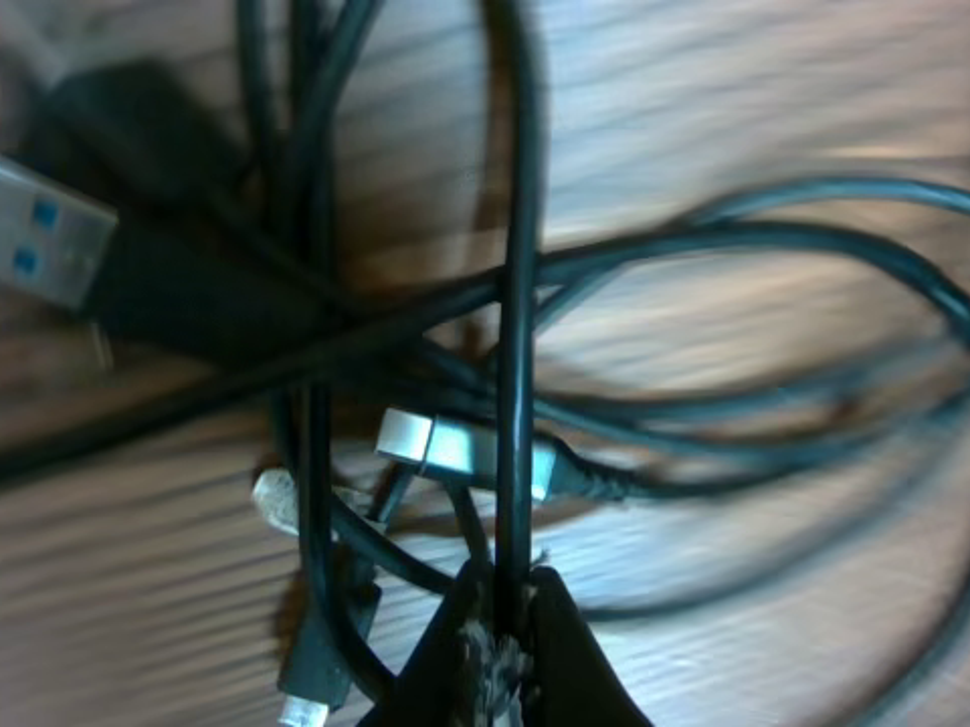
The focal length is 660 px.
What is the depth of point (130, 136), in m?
0.090
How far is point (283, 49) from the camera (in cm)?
9.0
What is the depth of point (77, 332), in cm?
9.7
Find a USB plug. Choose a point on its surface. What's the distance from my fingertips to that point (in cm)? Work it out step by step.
Where the fingertips would meet: pixel (514, 597), depth ≈ 9.5 cm
USB plug: pixel (35, 233), depth ≈ 9.0 cm
Forward = object depth − fingertip depth = 9.0 − 9.5 = -0.5 cm
Right of the fingertips ≈ -6.6 cm
Down from the fingertips ≈ -5.2 cm
Distance = √(forward² + right² + down²) = √((-0.5)² + (-6.6)² + (-5.2)²) = 8.4 cm
